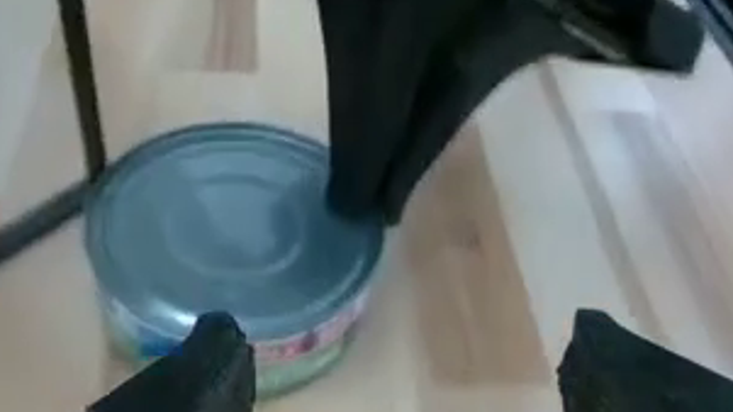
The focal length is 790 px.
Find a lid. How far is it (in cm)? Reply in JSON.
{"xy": [213, 230], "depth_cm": 22.2}
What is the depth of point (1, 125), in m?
0.29
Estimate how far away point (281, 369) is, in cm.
21.7
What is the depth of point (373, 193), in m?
0.23
